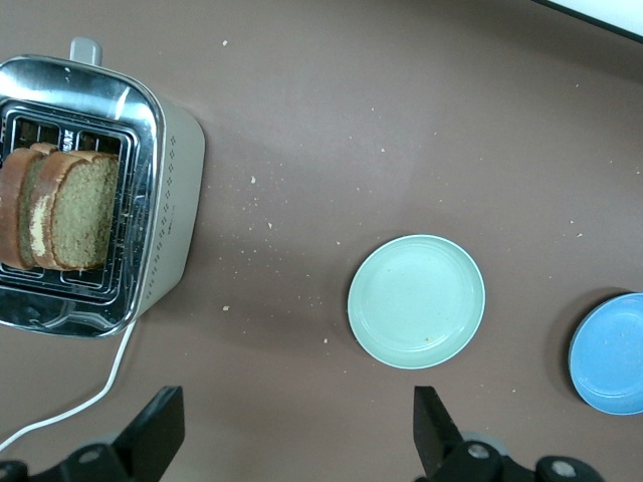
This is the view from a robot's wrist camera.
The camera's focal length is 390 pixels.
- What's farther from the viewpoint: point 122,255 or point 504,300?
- Point 504,300.
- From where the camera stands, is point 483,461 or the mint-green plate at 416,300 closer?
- Point 483,461.
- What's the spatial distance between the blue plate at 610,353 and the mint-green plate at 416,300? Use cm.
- 32.4cm.
